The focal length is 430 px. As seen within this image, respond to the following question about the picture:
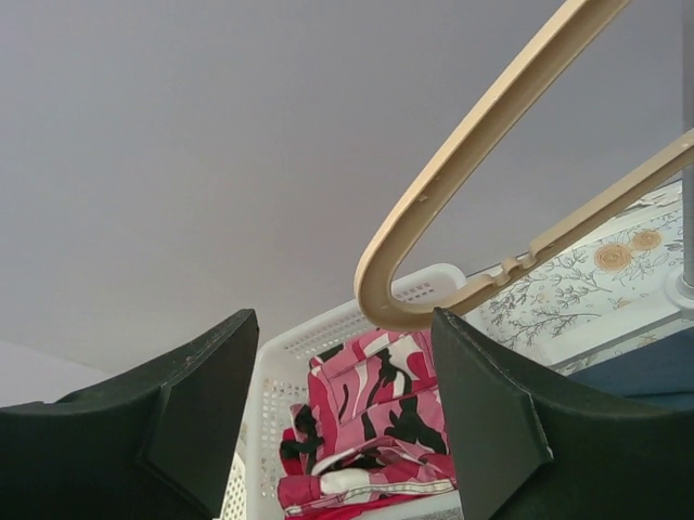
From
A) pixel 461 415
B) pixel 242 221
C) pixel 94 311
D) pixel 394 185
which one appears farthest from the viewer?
pixel 94 311

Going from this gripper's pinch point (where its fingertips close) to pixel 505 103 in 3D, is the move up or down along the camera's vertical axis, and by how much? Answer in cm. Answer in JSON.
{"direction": "up", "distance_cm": 7.0}

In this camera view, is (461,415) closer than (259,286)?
Yes

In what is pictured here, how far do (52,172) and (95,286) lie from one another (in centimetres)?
21.8

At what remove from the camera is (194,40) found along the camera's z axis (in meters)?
0.36

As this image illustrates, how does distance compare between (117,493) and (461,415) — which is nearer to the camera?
(117,493)

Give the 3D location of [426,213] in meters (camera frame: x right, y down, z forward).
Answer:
(0.029, -0.019, 0.158)

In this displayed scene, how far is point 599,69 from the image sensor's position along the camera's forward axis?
15.96 inches

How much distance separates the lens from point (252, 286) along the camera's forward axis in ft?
2.14

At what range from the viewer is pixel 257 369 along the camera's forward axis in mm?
636

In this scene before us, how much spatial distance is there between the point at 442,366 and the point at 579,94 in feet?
1.35

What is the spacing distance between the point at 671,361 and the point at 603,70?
28.8 cm

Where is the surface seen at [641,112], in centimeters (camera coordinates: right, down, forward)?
(31.1, -16.2, 44.5)

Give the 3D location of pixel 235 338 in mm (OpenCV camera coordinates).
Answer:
(-32, 21, 120)

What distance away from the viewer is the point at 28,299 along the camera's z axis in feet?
2.11

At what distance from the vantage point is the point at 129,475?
0.211 feet

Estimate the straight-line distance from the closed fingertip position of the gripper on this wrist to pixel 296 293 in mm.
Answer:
527

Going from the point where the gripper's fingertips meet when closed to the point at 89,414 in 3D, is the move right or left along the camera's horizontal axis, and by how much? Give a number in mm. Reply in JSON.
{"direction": "left", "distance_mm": 33}

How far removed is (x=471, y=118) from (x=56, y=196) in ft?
1.70

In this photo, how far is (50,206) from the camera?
50.2cm

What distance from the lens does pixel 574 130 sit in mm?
458

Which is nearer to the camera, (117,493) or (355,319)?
(117,493)

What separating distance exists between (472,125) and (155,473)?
0.13 m

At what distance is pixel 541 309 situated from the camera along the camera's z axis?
54.1 cm

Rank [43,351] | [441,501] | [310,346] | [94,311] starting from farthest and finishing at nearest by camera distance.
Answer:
[43,351], [94,311], [310,346], [441,501]

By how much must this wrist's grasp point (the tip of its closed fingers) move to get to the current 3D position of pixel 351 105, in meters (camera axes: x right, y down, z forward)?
(0.006, -0.177, 0.272)

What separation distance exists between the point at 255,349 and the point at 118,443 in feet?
0.27
